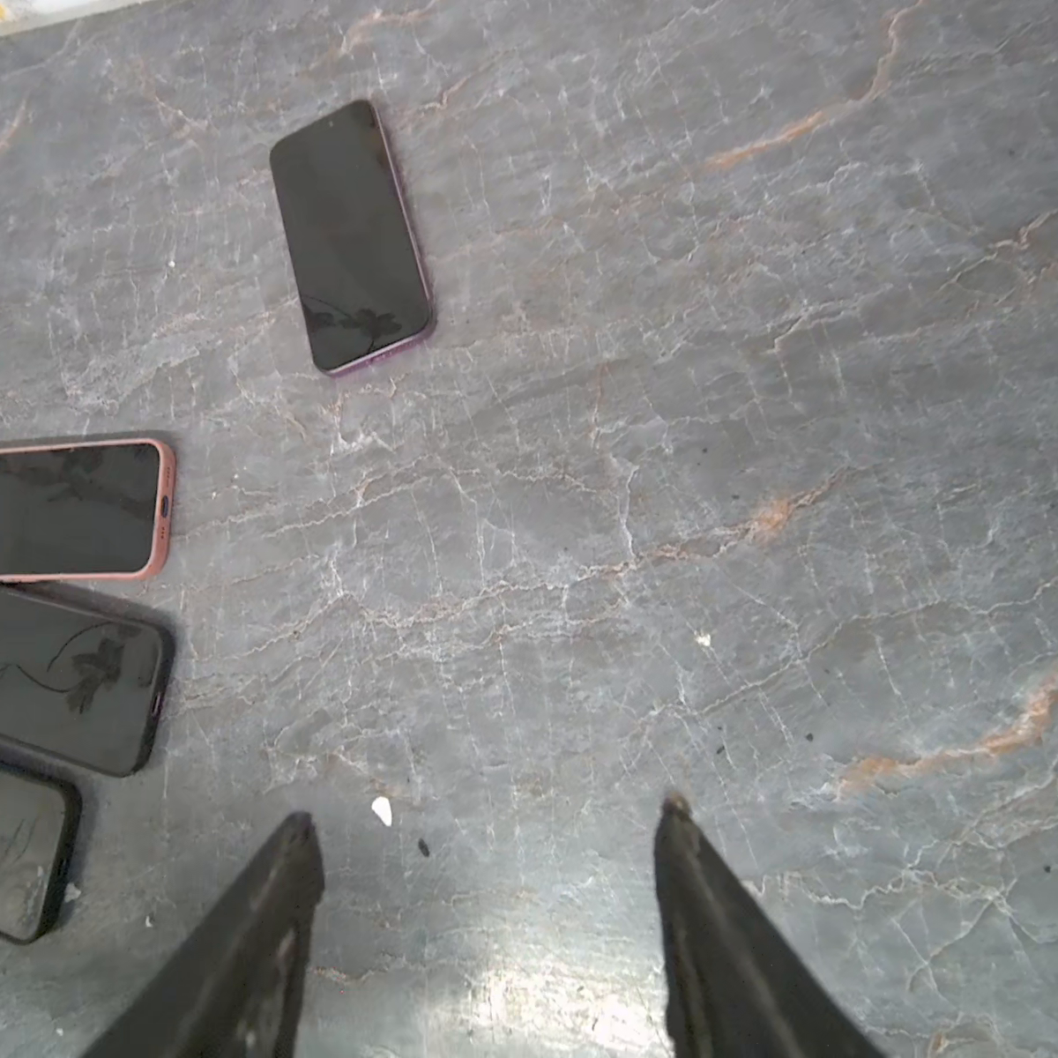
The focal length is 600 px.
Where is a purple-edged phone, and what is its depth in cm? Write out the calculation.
Position in the image: (349, 239)
Edges: (288, 250), (411, 222)
Apparent span = √((411 − 288)² + (250 − 222)²) = 126 px
Actual span ≈ 7.3 cm
Depth = focal length × actual span ÷ apparent span = 600 × 7.3 ÷ 126 = 34.8 cm
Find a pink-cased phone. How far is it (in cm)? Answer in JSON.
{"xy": [60, 510], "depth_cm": 34.6}
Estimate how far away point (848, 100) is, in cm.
28.6
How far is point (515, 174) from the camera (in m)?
0.323
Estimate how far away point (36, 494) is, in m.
0.352
